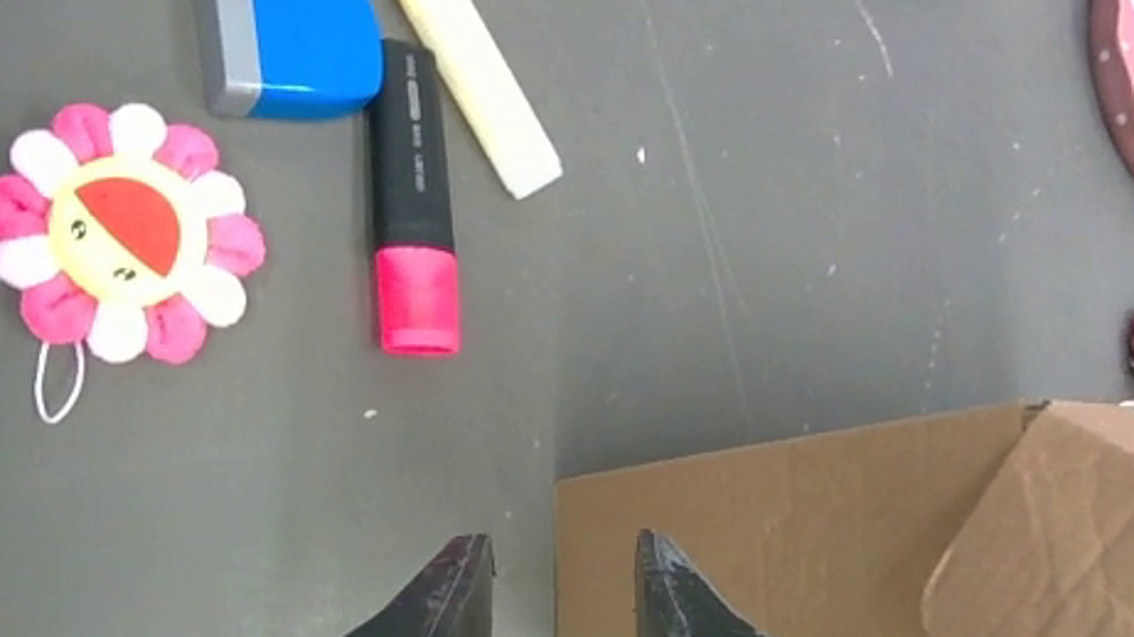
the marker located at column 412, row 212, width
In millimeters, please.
~25 millimetres
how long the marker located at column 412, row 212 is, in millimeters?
~107 millimetres
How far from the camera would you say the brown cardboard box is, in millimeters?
~191 millimetres
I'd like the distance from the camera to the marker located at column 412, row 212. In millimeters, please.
~309 millimetres
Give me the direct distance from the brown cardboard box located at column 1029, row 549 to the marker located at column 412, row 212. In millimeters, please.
~206 millimetres
